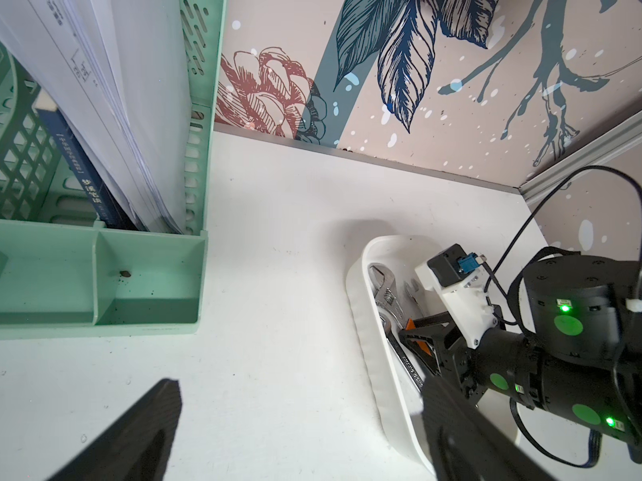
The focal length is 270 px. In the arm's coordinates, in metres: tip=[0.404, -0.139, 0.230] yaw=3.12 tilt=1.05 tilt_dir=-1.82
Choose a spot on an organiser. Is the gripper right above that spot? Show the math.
Organiser: pixel (27, 269)
Where the gripper would land: (222, 401)
Offset right in the image ≈ -0.186 m
Offset up in the image ≈ 0.093 m
Image right, in the arm's axes = (cos(yaw), sin(yaw)) = (cos(3.12), sin(3.12)) = (-1.000, 0.022)
Image up, in the arm's axes = (-sin(yaw), cos(yaw)) = (-0.022, -1.000)
Move = offset right * image right + offset up * image up = -0.186 * (-1.000, 0.022) + 0.093 * (-0.022, -1.000) = (0.184, -0.097) m
New position = tip + move = (0.404, -0.139) + (0.184, -0.097) = (0.588, -0.236) m
Length of the move = sqrt(0.184^2 + (-0.097)^2) = 0.208 m
Lined up (within 0.02 m)? 0.208 >= 0.02, so no
